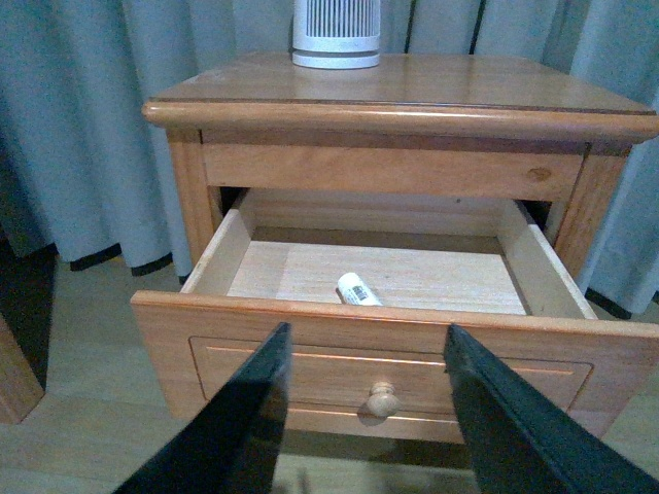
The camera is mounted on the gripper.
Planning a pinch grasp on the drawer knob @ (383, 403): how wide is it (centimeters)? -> roughly 2.3 cm
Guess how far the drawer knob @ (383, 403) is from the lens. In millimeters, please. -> About 310 mm.
